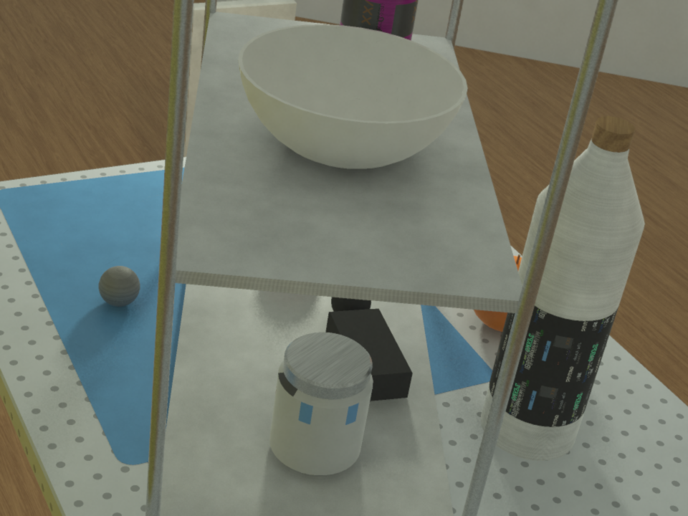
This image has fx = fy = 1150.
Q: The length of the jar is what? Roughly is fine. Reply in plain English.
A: Lengthwise, the jar comes in at around 117mm.
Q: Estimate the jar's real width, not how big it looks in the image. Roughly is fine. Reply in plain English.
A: Side to side, the width of the jar is about 75mm.
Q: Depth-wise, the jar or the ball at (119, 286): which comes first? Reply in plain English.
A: When the jar and the ball at (119, 286) are compared by distance to the camera, the closer is the jar.
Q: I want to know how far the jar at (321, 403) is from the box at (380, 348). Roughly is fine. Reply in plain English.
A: The box at (380, 348) lies at a distance from the jar at (321, 403) of about 164mm.
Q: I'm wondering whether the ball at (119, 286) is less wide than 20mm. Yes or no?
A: No
